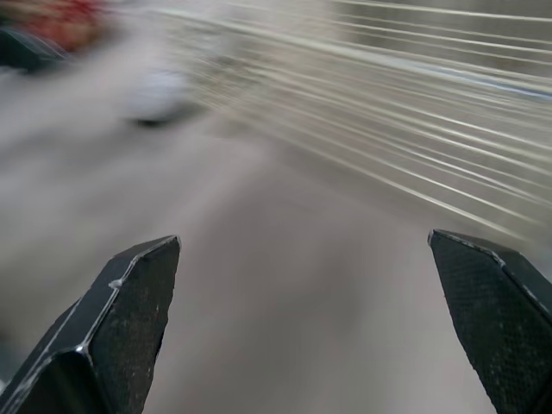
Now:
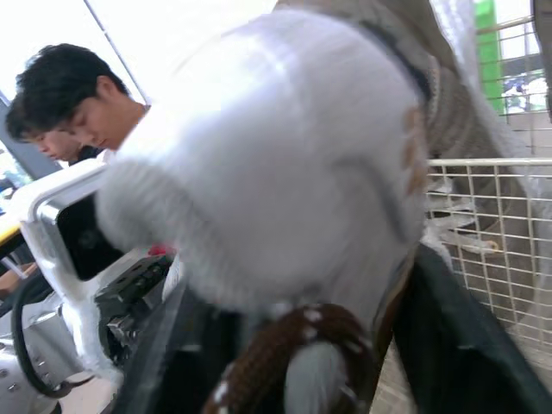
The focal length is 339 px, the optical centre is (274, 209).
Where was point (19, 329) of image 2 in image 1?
out of view
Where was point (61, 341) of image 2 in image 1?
out of view
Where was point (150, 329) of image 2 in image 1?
on the gripper
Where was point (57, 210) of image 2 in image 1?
out of view
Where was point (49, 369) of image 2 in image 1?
out of view
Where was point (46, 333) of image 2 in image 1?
out of view
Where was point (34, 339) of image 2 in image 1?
out of view
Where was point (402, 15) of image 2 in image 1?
out of view
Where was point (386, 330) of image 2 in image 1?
on the gripper
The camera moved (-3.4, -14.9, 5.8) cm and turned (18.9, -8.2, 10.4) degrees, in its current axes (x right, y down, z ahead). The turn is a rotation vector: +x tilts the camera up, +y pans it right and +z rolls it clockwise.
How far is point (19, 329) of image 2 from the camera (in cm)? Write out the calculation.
In image 1: out of view, so can't triangulate
Estimated depth ≈ 19.6 cm
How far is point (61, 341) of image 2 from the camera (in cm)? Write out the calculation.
In image 1: out of view, so can't triangulate
Estimated depth ≈ 19.8 cm
